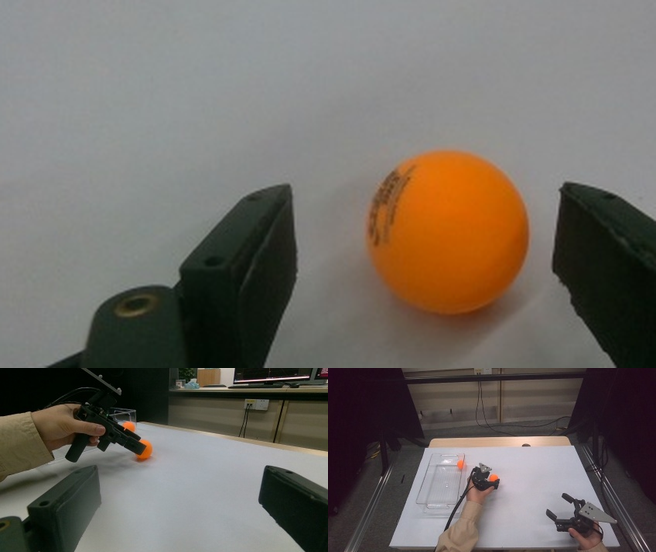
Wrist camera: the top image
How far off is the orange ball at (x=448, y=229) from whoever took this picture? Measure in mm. 93 mm
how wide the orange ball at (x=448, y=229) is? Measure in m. 0.037 m
